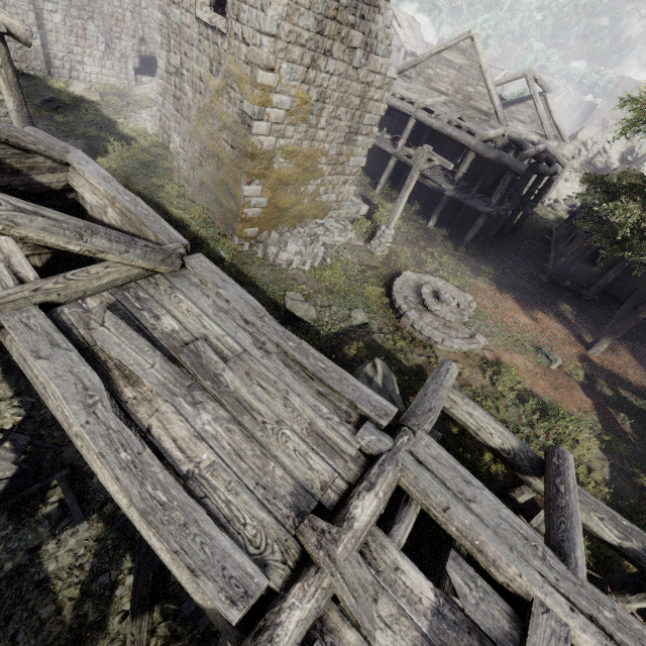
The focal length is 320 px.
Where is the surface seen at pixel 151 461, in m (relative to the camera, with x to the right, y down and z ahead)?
(-1.70, 1.38, 3.22)

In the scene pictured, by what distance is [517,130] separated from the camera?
18.7 meters

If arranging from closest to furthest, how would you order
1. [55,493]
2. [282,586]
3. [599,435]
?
[282,586] < [55,493] < [599,435]

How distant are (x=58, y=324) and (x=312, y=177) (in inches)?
439

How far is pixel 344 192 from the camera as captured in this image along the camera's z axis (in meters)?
15.0

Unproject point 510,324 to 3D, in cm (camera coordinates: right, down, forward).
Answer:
(802, 6, 1384)

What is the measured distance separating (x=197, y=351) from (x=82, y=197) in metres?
6.44

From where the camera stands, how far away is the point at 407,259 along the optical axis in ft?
51.5

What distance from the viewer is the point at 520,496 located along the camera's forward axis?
6.04 m

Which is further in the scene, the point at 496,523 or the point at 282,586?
the point at 496,523

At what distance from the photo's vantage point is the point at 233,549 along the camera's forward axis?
114 inches

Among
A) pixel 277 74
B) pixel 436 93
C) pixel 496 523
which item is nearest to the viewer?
pixel 496 523

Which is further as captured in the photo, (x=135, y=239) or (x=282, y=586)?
(x=135, y=239)

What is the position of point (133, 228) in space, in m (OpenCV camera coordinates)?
(-3.75, -1.87, 6.41)

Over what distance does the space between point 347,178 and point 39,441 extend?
1380cm

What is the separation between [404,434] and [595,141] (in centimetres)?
4343

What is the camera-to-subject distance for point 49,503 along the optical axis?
639 centimetres

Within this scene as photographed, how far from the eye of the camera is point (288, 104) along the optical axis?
33.9ft

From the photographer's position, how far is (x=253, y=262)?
1239 centimetres

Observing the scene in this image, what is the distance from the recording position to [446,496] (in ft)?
12.3

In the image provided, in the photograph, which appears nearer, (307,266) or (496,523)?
(496,523)

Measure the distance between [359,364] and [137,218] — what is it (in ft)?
22.4

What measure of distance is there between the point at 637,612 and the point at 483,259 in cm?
1495
